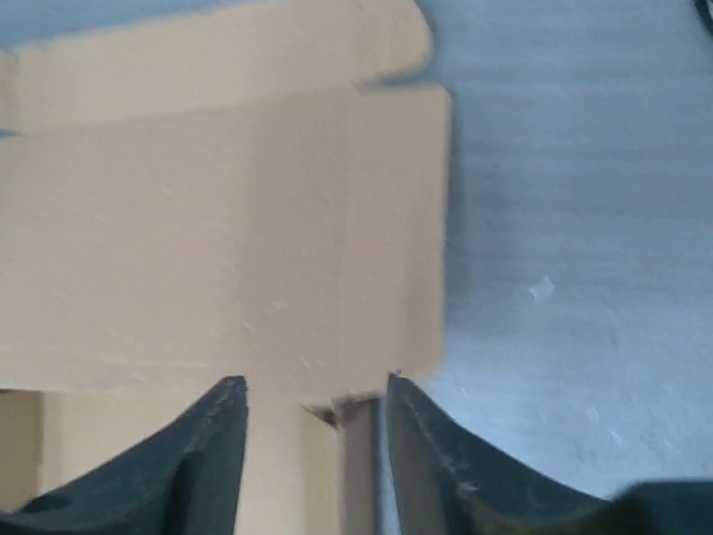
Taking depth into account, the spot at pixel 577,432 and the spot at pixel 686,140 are 160 mm apart.
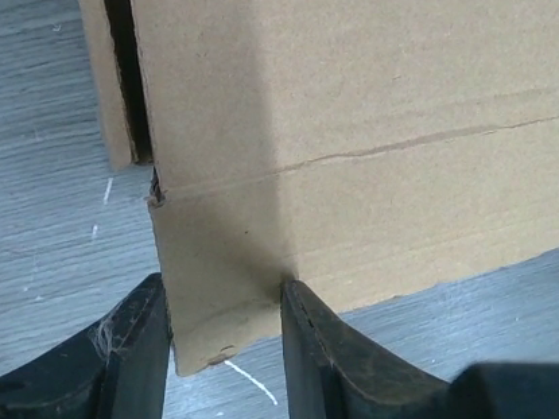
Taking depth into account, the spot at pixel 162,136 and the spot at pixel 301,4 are 42 mm apart.
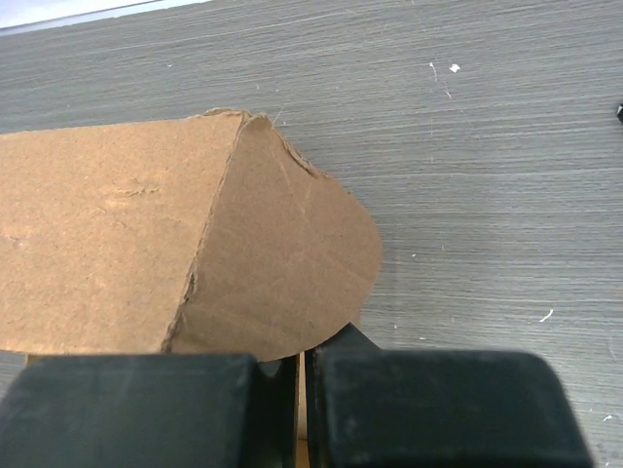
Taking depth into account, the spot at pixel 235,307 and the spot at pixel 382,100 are 303 mm apart.
